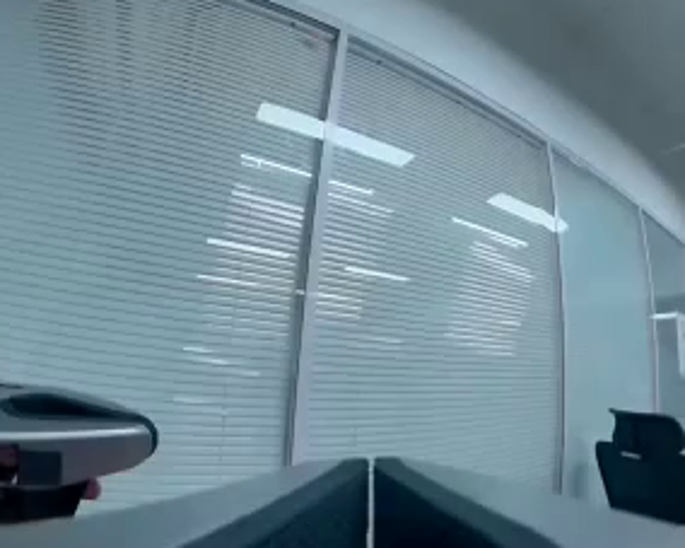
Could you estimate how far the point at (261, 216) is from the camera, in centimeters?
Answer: About 93.9 cm.
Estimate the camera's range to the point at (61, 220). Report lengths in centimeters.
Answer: That's 72.4 cm.
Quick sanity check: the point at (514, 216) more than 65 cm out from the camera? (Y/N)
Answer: Y
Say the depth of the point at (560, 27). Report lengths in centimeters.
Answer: The camera is 212.6 cm from the point at (560, 27).
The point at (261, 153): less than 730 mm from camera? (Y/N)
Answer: N
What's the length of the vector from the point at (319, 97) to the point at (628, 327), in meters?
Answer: 1.972 m or so.
